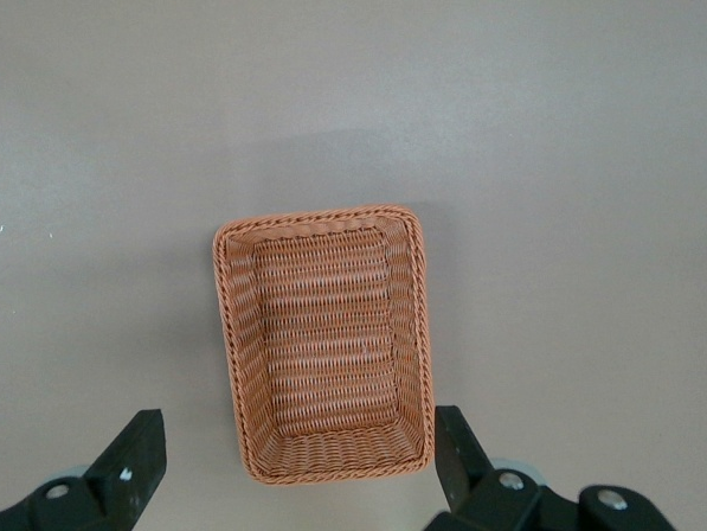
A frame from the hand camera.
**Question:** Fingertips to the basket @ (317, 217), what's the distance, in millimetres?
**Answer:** 377 mm

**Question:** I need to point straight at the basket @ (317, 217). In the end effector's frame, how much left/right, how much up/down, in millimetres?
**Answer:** 1 mm left / 53 mm up

